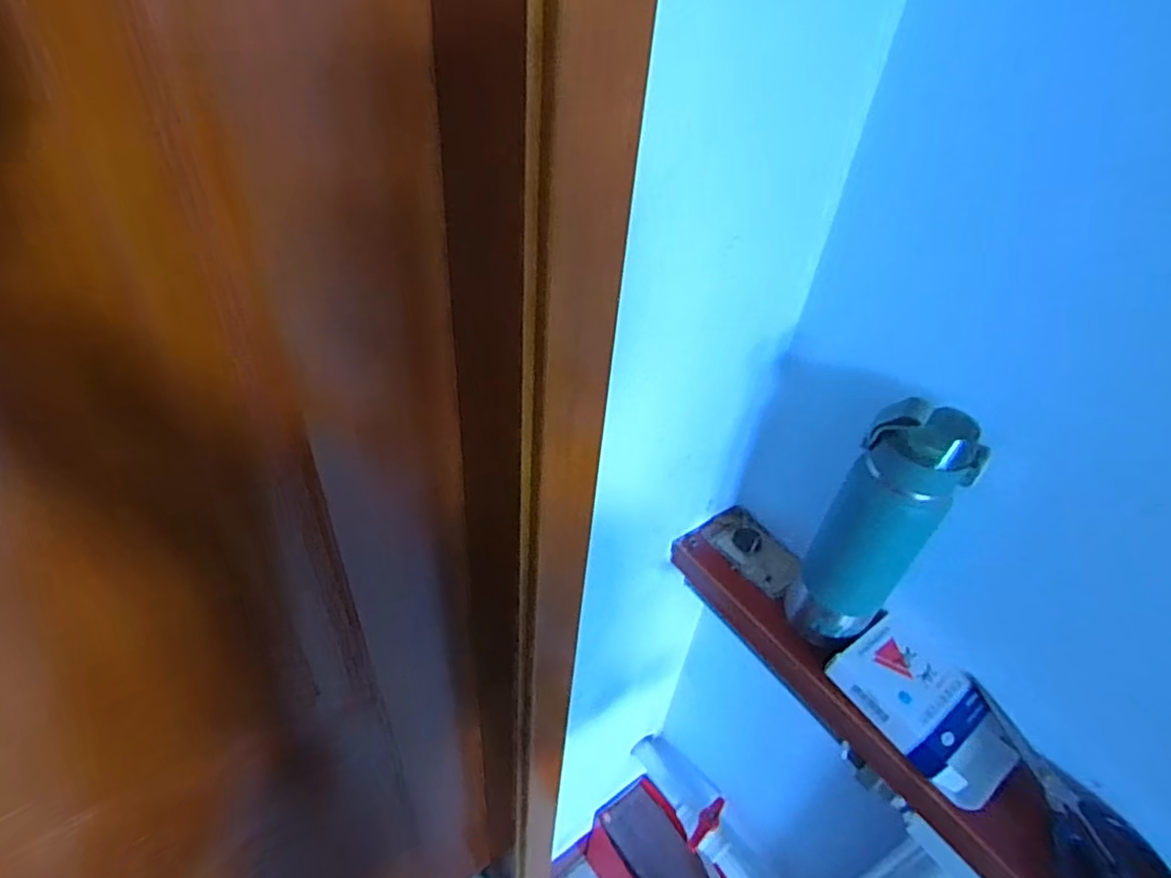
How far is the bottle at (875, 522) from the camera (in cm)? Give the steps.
Edges: (959, 409), (798, 630)
Real size ~ 23.5 cm
Apparent size = sqrt((959 - 798)**2 + (630 - 409)**2) = 273 px
Focal length ~ 610 px
Depth = focal length * real size / apparent size = 610 * 23.5 / 273 = 52.5 cm
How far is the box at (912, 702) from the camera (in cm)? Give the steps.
Edges: (855, 639), (1001, 785)
Real size ~ 18.5 cm
Apparent size = sqrt((1001 - 855)**2 + (785 - 639)**2) = 206 px
Depth = focal length * real size / apparent size = 610 * 18.5 / 206 = 54.8 cm
